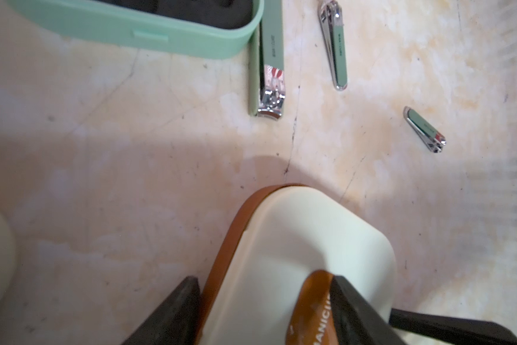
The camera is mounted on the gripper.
Tell the distance of the fingers tips to the cream nail clipper case at pixel (300,245).
2.7 cm.
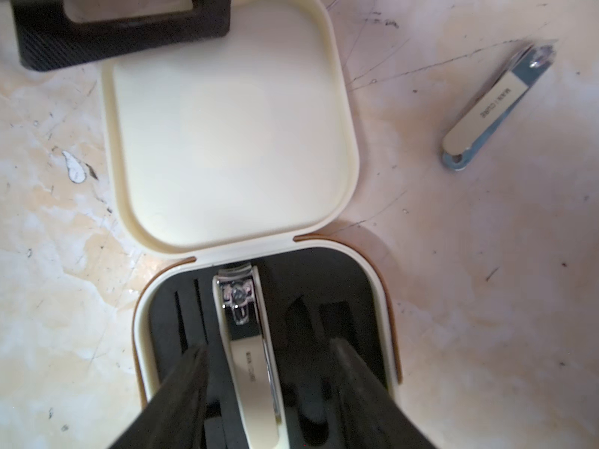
Tell the distance of the fingers tips to the cream case at pixel (234,136).
9.3 cm.
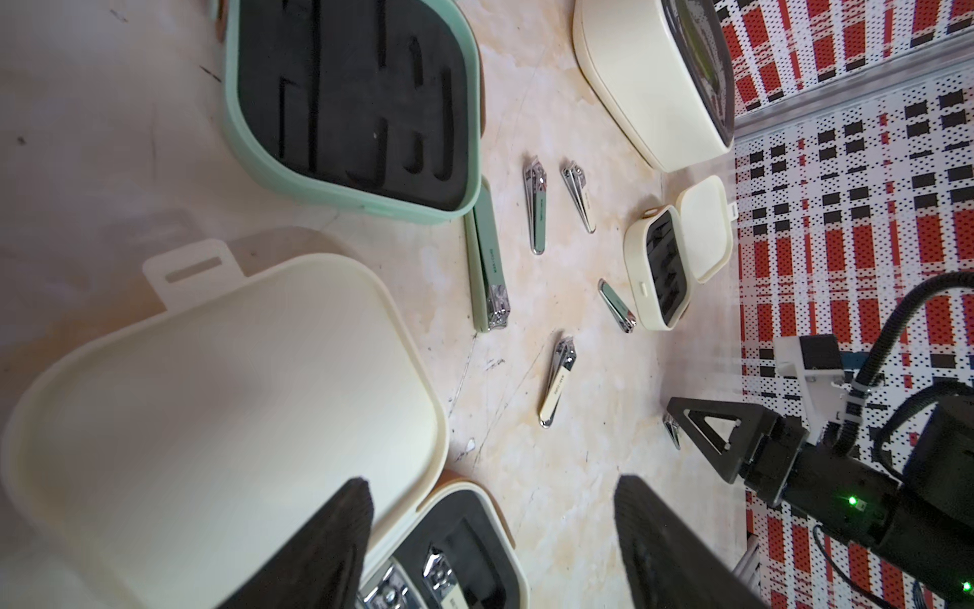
Tell the distance of the fingers tips to the empty black insert at pixel (363,95).
15.2 cm.
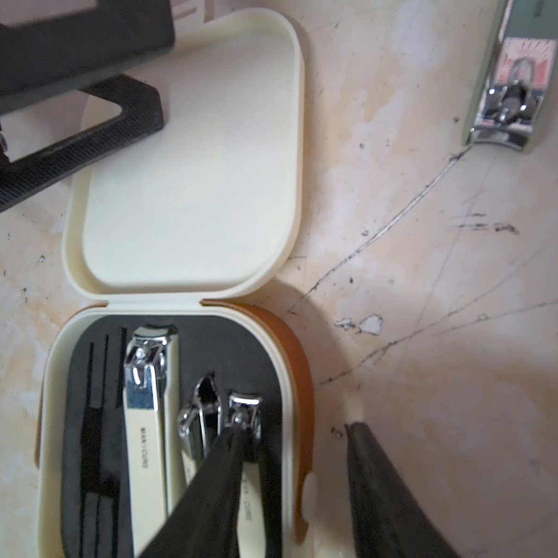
Tell the distance of the fingers tips to the small cream-handled clipper at pixel (248,410).
1.8 cm.
